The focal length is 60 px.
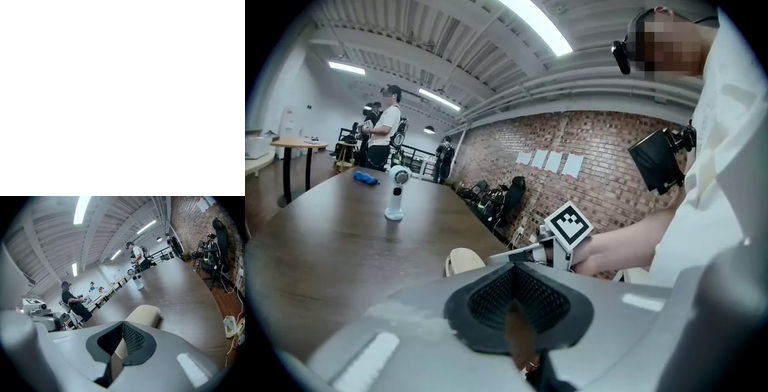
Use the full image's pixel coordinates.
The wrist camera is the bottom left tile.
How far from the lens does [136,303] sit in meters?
0.32

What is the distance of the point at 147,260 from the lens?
4.772ft

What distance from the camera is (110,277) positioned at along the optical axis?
4.75 meters

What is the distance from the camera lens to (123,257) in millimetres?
5574

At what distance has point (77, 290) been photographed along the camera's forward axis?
10.748ft

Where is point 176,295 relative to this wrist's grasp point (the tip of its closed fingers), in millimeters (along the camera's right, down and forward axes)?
(221, -45, 81)

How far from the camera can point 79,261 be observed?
261.8 cm

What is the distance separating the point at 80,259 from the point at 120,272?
11.394 ft

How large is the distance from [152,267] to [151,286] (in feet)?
2.02

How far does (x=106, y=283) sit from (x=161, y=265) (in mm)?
4411

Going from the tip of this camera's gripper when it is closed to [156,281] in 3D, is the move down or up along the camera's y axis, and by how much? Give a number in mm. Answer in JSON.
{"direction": "up", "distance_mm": 142}

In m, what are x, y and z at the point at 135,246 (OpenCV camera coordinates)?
(0.334, -1.330, 1.361)

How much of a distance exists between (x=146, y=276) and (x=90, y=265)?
15.519ft

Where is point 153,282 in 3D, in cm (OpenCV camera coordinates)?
(21.9, -7.8, 39.6)

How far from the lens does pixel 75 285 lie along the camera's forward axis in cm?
318.2

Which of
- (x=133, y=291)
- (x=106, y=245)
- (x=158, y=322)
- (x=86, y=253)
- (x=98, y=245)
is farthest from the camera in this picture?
(x=106, y=245)

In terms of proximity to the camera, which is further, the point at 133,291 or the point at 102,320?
the point at 133,291

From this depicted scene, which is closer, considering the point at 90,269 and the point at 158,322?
the point at 158,322

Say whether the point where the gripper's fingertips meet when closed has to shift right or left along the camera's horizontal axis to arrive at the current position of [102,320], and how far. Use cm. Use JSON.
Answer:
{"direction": "left", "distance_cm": 13.5}

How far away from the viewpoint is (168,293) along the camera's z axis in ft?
0.75

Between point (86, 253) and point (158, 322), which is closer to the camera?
point (158, 322)

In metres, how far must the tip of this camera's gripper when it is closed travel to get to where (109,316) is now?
0.29

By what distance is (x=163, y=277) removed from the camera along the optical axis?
36.5 centimetres

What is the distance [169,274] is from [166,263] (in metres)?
0.40

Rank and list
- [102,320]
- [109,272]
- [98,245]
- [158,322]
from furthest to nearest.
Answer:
[109,272] → [98,245] → [102,320] → [158,322]

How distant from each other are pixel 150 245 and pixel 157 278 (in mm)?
5886

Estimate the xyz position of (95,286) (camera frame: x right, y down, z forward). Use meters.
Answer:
(-2.066, -0.564, 4.086)
